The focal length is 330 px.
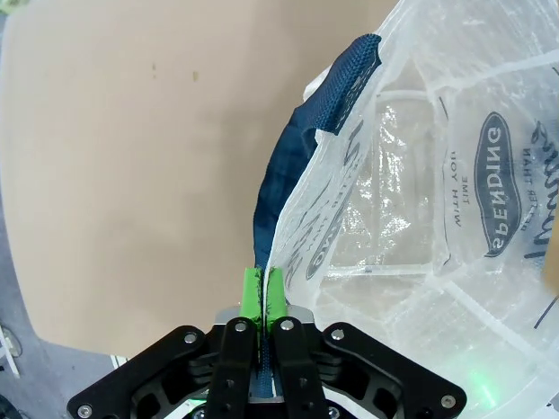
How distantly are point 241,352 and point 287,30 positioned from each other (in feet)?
1.232

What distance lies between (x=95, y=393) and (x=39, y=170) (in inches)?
17.65

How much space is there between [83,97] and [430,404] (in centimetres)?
47.6

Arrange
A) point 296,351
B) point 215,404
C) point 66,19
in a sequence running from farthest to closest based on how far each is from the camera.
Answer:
point 66,19 > point 296,351 > point 215,404

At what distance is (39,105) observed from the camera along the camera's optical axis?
1.210ft

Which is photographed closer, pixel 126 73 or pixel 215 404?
pixel 215 404

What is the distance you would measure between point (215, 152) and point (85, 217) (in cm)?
20.7

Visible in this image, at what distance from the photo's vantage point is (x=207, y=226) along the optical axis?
403mm

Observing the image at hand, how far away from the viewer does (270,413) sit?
76 mm

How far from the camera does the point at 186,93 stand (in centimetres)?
37.3

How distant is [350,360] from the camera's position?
0.312 ft

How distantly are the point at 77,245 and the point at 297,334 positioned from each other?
0.424 meters

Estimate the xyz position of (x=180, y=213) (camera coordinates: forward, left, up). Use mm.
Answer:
(400, 126, -5)

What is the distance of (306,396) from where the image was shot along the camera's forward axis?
0.075m

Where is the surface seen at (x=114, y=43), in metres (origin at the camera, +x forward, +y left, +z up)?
(0.358, 0.218, 0.223)

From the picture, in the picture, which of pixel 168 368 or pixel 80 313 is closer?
pixel 168 368

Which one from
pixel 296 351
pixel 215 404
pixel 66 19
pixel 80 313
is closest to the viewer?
pixel 215 404

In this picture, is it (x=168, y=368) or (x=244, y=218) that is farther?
(x=244, y=218)

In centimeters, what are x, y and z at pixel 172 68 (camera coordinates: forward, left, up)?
(36.7, 13.3, 17.6)

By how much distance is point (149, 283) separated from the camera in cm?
41.6

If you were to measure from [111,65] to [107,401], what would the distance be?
0.419 m

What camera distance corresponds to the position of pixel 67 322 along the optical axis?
0.427 meters

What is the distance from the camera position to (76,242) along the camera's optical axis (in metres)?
0.405
